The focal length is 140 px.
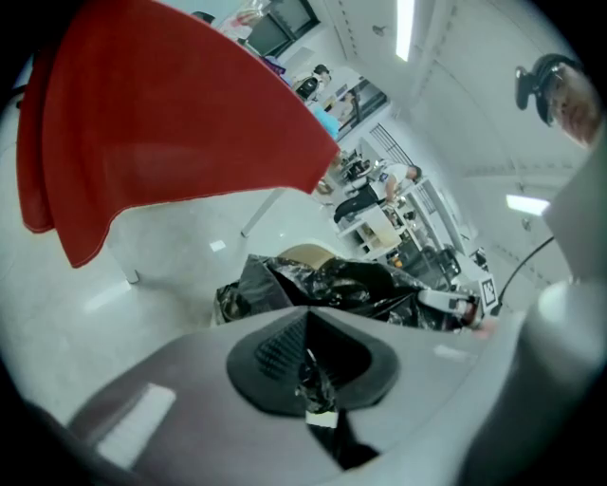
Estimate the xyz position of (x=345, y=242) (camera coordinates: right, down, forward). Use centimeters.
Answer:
(68.7, 10.3, 237.5)

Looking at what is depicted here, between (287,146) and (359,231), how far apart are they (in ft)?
9.321

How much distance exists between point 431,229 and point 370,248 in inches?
53.47

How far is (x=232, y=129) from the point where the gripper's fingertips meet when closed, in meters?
0.316

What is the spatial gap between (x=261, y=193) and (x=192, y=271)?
3.358 ft

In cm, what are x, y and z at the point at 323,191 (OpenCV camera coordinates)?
(40.7, -99.0, 303.2)

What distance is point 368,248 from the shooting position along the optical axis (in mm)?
2992

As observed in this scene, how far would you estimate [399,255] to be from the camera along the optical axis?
7.308 ft

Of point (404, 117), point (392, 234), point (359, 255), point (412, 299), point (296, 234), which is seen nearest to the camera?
point (412, 299)

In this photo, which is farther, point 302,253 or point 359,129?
point 359,129

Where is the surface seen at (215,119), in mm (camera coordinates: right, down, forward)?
(-151, -198, 177)

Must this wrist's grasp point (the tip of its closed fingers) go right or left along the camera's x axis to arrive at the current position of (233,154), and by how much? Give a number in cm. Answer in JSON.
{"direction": "left", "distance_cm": 16.7}

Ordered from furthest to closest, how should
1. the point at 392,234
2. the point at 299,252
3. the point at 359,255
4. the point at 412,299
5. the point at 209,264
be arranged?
the point at 359,255 > the point at 392,234 > the point at 209,264 > the point at 299,252 > the point at 412,299

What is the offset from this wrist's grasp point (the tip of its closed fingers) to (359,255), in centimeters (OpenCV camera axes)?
(101.1, 30.9, 244.5)

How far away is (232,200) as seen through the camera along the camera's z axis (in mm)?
1060

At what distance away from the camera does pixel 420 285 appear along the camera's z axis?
0.679 ft

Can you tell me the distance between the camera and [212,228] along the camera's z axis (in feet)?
2.673

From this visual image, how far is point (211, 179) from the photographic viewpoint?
28.9cm

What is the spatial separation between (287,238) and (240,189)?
93.2 cm

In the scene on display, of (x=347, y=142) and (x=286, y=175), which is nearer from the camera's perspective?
(x=286, y=175)

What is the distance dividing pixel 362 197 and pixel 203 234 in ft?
6.900

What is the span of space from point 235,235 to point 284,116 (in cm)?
81.7

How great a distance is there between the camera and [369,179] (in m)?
2.029

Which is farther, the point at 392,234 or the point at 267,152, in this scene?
the point at 392,234

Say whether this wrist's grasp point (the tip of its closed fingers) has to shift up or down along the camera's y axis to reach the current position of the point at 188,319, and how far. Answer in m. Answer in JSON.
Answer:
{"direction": "down", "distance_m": 0.314}

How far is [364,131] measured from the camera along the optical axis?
6.427 m

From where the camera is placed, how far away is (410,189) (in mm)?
2288
